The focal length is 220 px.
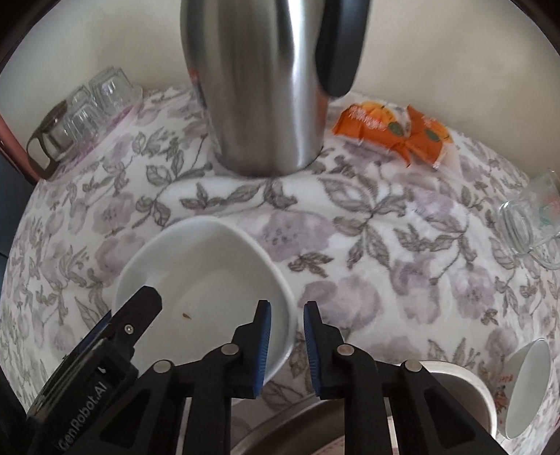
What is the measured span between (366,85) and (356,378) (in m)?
0.41

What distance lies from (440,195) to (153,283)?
11.36 inches

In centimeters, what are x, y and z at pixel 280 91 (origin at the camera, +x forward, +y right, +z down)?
(14.3, 0.0, -10.0)

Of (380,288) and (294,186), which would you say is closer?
(380,288)

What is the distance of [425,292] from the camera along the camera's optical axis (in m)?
0.17

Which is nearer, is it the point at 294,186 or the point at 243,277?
the point at 243,277

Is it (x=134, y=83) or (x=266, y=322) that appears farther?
(x=134, y=83)

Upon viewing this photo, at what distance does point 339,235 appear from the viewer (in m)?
0.19

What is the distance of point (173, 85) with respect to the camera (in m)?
0.35

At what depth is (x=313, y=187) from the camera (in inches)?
8.16

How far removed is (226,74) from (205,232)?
0.370ft

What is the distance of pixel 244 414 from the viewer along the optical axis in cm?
12.8

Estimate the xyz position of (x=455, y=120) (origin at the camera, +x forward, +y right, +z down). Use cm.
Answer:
(29.2, 33.0, -21.5)

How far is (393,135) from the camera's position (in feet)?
0.69

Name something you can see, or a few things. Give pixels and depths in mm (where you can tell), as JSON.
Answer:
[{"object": "white squarish bowl", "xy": [204, 279], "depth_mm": 178}, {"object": "glass mug", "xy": [535, 224]}, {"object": "metal basin", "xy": [459, 388]}, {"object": "steel thermos jug", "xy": [266, 75], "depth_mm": 130}]

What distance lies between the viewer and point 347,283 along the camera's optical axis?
174 mm

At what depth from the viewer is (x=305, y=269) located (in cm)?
18.0

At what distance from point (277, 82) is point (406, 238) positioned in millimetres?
174
